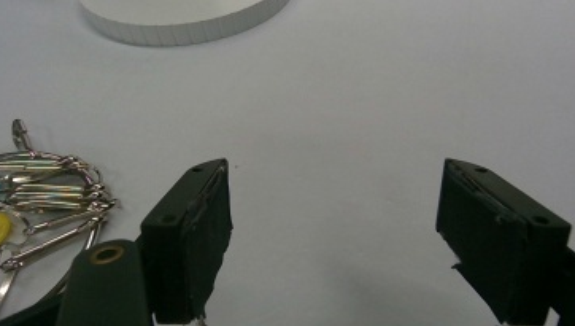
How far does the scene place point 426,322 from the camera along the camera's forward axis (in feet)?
0.41

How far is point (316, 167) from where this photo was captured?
16.9cm

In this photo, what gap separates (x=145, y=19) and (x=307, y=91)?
12.3 centimetres

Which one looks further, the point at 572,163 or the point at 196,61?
the point at 196,61

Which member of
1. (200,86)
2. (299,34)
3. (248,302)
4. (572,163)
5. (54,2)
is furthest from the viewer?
(54,2)

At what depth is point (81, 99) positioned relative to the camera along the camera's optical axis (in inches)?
8.19

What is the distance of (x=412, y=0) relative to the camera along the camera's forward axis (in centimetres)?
25.9

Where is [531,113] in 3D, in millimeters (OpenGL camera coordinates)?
(135, 27, -183)

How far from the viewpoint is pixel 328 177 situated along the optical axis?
16.5cm

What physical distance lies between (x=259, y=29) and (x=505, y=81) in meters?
0.16

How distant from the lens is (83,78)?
220mm

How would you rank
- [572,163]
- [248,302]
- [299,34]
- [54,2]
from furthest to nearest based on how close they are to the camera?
1. [54,2]
2. [299,34]
3. [572,163]
4. [248,302]

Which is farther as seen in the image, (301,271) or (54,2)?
(54,2)

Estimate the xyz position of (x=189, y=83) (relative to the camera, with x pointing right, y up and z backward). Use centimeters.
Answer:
(-5.9, 4.8, -21.2)

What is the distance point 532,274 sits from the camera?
64mm

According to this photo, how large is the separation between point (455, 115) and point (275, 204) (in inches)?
4.36

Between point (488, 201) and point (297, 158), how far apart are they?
10.7 cm

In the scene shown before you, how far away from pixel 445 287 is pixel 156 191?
0.433ft

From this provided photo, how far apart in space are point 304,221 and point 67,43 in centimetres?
21.4

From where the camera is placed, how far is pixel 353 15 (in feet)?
0.82

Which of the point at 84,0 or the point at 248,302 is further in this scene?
the point at 84,0

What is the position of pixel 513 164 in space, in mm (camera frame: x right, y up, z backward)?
(111, -1, -163)

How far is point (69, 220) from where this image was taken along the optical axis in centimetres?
15.2
